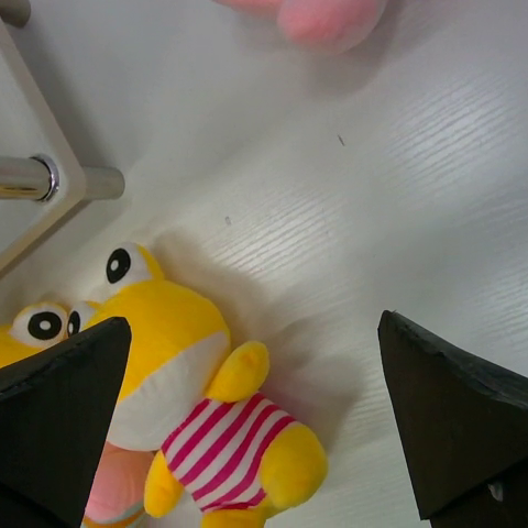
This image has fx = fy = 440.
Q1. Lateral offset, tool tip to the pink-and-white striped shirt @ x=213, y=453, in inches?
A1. 1 in to the left

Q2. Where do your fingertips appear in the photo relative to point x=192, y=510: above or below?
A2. Above

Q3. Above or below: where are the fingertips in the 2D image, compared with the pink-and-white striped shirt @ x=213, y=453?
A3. Above

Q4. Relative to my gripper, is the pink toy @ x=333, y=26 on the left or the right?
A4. Right

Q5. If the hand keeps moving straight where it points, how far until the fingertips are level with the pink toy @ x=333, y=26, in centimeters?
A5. 12 cm

